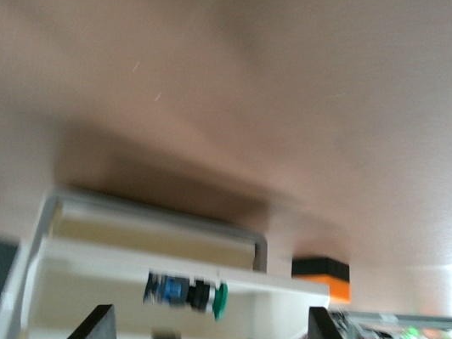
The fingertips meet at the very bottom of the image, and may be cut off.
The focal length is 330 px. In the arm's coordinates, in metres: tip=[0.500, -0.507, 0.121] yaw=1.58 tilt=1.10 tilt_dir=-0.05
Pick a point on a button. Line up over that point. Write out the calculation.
Button: at (187, 294)
Spot straight below the gripper: (239, 113)
Gap right in the picture: about -0.042 m
Gap up in the picture: about -0.189 m
Picture right, in the arm's axes = (cos(yaw), sin(yaw)) = (cos(1.58), sin(1.58)) = (-0.009, 1.000)
Picture up, in the arm's axes = (-sin(yaw), cos(yaw)) = (-1.000, -0.009)
Move = gap right * picture right + gap up * picture up = -0.042 * (-0.009, 1.000) + (-0.189) * (-1.000, -0.009) = (0.189, -0.040) m
Goal = tip + move = (0.500, -0.507) + (0.189, -0.040) = (0.689, -0.547) m
Length of the move = sqrt(0.189^2 + (-0.040)^2) = 0.193 m
Lined up already (within 0.02 m)? 0.193 >= 0.02, so no
